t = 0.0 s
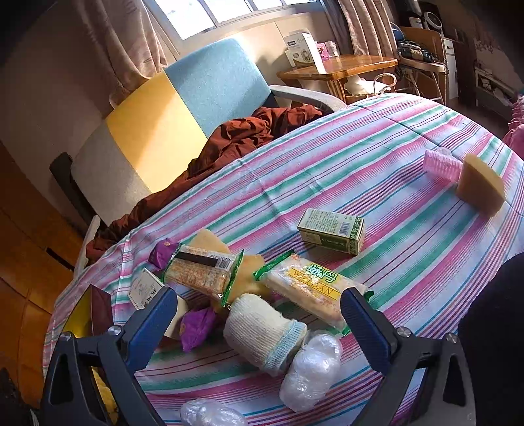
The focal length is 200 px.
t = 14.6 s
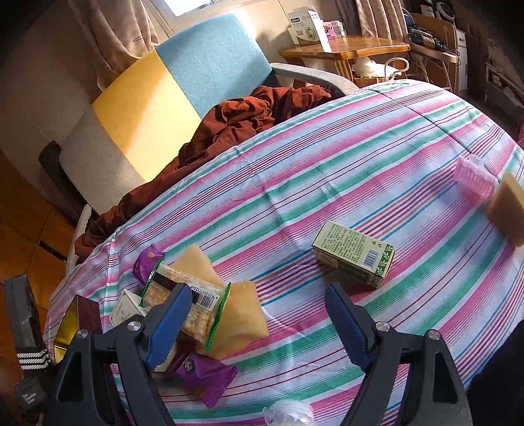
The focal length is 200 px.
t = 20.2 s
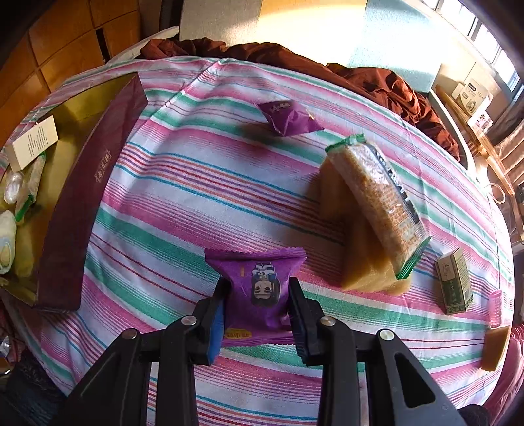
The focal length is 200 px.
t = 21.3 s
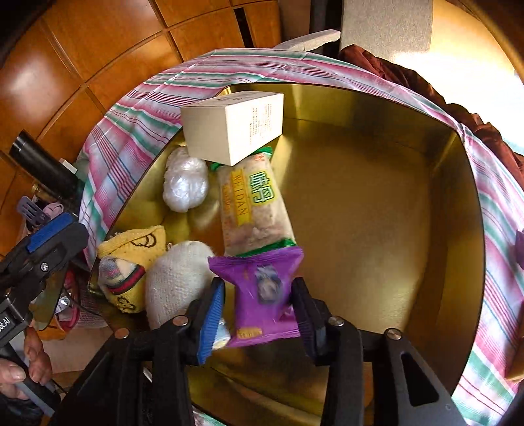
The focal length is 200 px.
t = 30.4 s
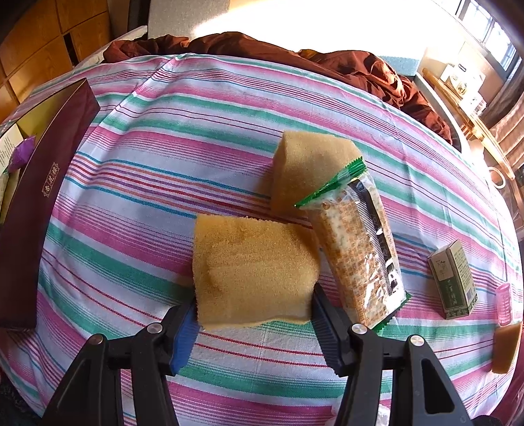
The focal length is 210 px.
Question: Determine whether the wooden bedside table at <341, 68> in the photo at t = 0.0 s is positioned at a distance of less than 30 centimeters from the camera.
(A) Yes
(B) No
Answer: B

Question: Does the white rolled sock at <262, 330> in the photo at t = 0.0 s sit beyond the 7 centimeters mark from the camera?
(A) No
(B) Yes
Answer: B

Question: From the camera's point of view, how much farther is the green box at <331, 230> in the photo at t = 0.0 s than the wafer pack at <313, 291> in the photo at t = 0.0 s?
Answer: 3.2 centimeters

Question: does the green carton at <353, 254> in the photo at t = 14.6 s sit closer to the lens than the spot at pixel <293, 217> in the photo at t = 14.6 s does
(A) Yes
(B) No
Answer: A

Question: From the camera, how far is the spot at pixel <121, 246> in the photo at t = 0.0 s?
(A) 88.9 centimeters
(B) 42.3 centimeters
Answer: B

